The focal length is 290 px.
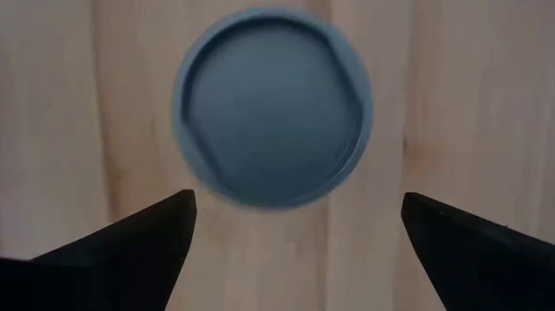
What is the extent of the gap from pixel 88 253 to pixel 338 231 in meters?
0.16

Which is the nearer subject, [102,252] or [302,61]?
[102,252]

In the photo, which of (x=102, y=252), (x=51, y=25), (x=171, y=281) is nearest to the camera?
(x=102, y=252)

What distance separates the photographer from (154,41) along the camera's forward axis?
0.574ft

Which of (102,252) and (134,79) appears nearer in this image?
(102,252)

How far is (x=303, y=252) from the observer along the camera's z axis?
0.635 ft

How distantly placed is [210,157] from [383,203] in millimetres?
133

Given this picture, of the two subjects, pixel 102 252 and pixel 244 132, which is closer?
pixel 102 252

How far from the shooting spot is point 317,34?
0.10 m

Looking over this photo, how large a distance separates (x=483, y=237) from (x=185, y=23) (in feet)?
0.59

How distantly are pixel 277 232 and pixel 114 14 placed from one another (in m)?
0.17

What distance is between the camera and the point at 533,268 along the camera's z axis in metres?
0.06

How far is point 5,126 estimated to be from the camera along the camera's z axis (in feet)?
0.58

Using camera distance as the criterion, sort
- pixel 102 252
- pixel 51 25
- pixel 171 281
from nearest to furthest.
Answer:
pixel 102 252 → pixel 171 281 → pixel 51 25

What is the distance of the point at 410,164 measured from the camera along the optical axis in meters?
0.19

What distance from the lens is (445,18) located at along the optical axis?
0.18 m

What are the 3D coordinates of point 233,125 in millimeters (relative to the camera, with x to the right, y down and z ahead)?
(-15, -10, 101)

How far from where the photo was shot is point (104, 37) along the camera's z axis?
6.83 inches

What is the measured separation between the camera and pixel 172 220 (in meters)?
0.09

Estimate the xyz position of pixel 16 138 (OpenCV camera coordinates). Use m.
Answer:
(-0.160, -0.010, 0.178)

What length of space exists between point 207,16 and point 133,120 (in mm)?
78

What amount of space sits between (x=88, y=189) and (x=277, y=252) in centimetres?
12.8

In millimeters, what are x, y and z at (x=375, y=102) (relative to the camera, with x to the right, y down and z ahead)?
(62, -33, 183)
